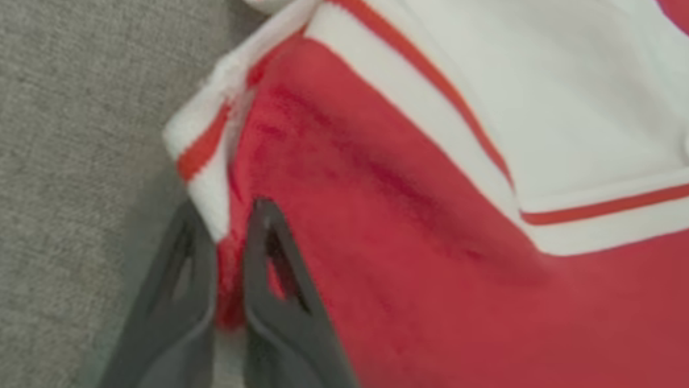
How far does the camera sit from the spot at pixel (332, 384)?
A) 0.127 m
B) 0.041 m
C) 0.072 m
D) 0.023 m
C
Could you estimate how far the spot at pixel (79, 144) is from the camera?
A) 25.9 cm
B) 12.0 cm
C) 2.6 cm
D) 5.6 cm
B
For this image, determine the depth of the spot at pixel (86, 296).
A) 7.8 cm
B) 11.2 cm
B
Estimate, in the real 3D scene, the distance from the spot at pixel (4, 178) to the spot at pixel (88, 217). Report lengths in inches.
0.7 in
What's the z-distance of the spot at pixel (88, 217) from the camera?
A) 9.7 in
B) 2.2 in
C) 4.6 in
C
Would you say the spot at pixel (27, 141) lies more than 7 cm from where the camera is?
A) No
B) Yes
B
